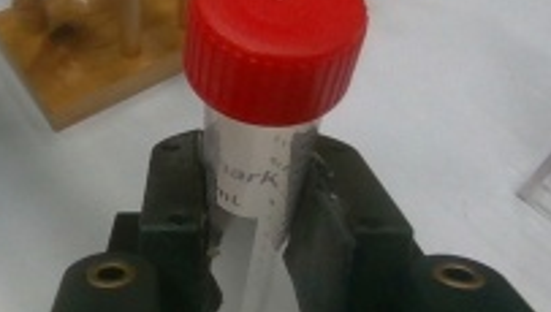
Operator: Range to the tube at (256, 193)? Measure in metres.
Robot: ~0.082 m
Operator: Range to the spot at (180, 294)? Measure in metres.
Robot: ~0.075 m
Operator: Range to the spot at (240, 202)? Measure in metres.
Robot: ~0.084 m
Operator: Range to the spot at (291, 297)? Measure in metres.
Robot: ~0.213 m
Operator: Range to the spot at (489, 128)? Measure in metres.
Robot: ~0.273 m
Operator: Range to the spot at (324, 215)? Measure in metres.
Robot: ~0.084 m
